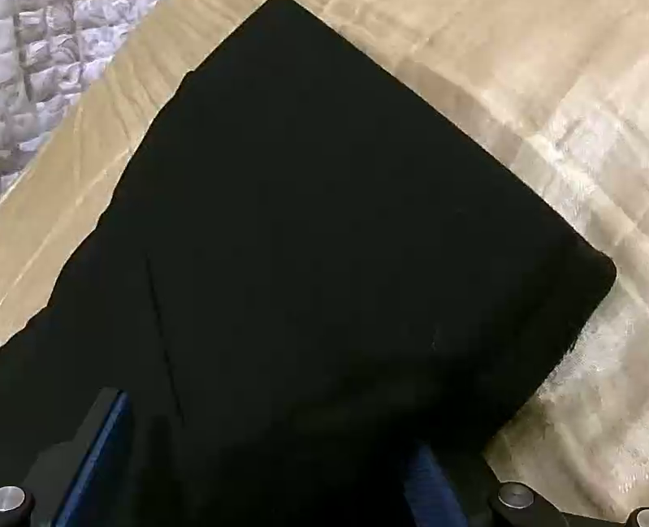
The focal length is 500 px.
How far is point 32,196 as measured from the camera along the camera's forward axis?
362mm

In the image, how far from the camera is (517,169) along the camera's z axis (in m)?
0.119

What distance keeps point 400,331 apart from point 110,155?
259 millimetres

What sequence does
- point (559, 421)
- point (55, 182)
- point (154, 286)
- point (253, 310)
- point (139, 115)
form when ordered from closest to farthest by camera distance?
point (559, 421)
point (253, 310)
point (154, 286)
point (139, 115)
point (55, 182)

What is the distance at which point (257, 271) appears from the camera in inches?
5.24

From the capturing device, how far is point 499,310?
0.091m

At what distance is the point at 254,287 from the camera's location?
5.17 inches

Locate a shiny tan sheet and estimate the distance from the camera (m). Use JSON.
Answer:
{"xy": [624, 36], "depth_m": 0.111}

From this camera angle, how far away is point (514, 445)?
4.02 inches

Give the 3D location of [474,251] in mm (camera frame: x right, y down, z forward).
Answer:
(30, -2, 97)

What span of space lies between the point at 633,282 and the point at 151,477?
0.429 feet

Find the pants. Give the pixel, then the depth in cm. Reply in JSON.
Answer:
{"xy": [276, 309], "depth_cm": 12.4}

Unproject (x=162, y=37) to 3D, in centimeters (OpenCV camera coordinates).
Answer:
(-11.7, -17.1, 33.3)

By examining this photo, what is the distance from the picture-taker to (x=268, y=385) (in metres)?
0.116

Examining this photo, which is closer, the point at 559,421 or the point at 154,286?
the point at 559,421

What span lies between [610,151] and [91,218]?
0.261 meters

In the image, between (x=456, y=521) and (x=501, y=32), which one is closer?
(x=456, y=521)

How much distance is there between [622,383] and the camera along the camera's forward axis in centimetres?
9.1

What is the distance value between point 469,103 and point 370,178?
4.4 centimetres
